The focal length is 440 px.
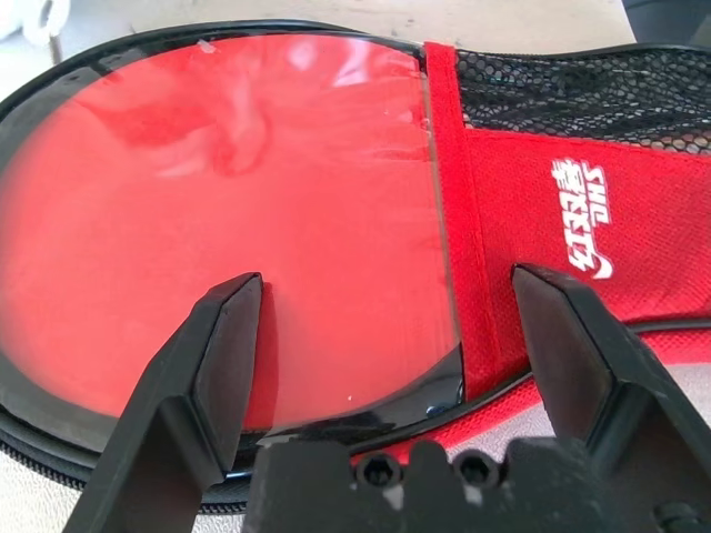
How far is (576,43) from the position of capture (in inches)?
8.30

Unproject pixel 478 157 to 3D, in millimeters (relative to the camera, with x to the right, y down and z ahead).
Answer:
(41, -37, 145)

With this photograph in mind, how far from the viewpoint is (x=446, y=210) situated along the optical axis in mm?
138

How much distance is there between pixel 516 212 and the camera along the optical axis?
13.6 centimetres

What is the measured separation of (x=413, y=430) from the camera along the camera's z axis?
0.362 ft

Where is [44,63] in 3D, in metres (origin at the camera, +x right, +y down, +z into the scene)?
(-0.133, -0.087, 0.187)

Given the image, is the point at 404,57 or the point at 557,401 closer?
the point at 557,401

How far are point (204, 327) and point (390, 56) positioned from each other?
13.1 cm

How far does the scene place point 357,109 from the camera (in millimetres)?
161

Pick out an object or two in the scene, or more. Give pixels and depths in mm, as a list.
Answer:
- white logo [583,217]: 138 mm
- ping-pong paddle [223,212]: 143 mm

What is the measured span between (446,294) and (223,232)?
0.071 m

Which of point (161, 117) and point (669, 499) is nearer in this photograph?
point (669, 499)

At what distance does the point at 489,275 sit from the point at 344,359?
4.8 cm

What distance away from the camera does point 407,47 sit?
0.172 metres

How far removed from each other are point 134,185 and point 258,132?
46mm

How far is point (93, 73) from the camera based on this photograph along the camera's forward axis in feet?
0.562

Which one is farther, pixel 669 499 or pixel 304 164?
pixel 304 164

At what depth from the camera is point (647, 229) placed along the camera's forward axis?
0.135 meters
